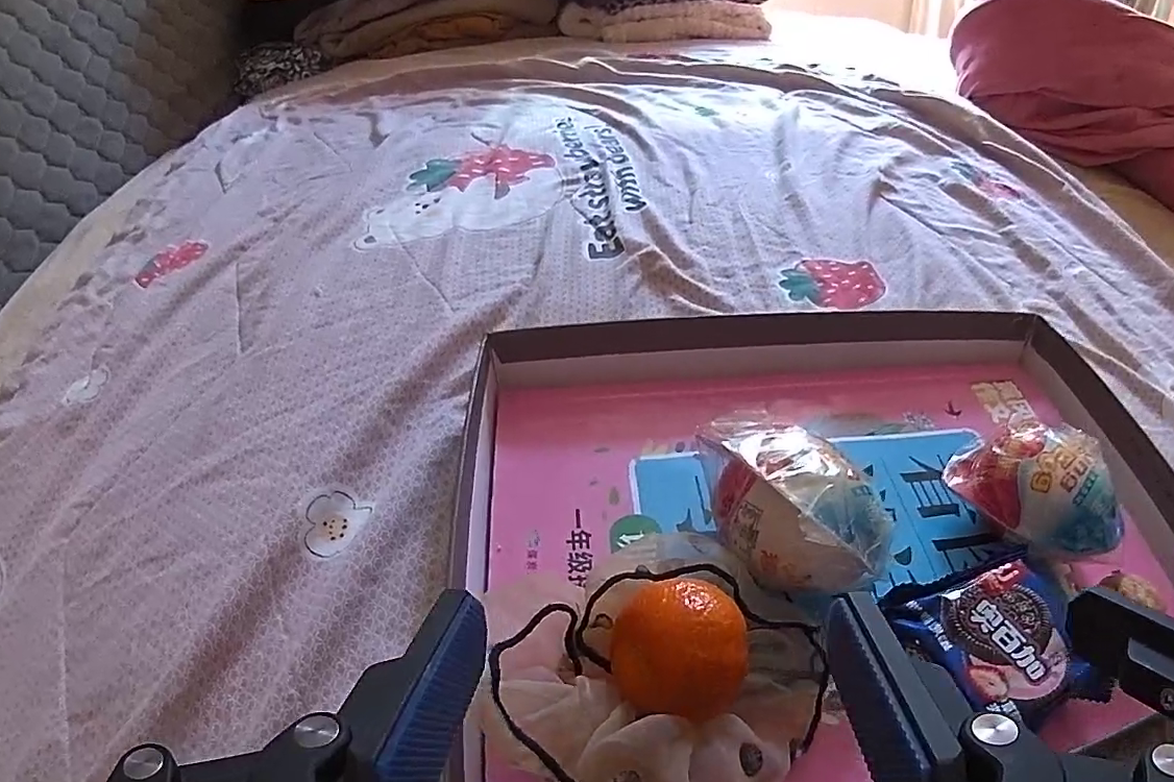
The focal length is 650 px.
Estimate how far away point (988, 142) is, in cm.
57.8
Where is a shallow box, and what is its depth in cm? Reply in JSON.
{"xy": [480, 553], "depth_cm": 22.5}
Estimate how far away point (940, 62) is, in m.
0.946
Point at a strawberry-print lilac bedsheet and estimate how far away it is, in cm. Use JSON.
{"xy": [254, 386], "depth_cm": 28.7}
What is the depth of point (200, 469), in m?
0.246
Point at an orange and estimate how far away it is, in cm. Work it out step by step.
Location: (678, 644)
Edges: (607, 651), (748, 651)
Span in pixels = 748 − 607 = 141 px
Actual span ≈ 3.8 cm
Distance = focal length × actual span / span in pixels = 650 × 3.8 / 141 = 17.5 cm
